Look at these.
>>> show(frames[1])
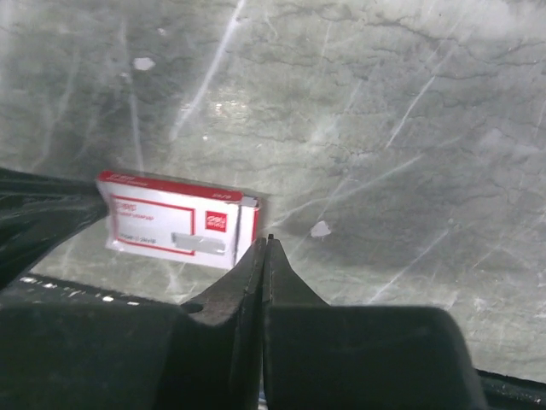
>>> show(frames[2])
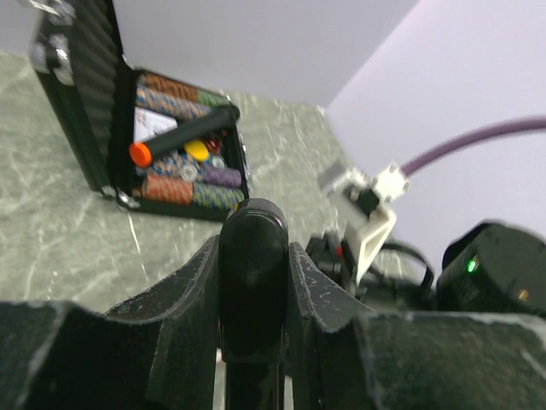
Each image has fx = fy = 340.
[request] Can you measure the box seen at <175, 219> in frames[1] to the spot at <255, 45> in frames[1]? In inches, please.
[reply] I get 3.3 in.
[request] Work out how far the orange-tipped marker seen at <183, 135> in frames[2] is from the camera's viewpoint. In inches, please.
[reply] Around 20.9 in.
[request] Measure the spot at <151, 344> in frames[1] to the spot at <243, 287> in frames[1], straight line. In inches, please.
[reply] Best guess: 2.3 in.
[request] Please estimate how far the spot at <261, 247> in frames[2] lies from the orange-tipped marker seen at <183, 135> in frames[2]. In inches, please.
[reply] My estimate is 17.5 in.
